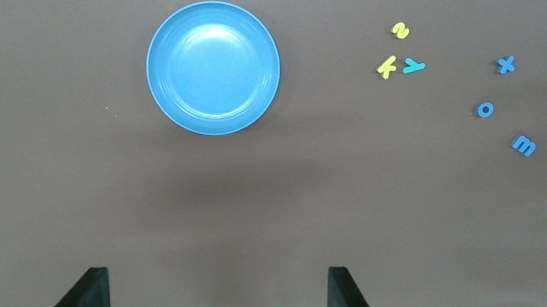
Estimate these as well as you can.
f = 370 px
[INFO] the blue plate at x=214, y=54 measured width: 20cm.
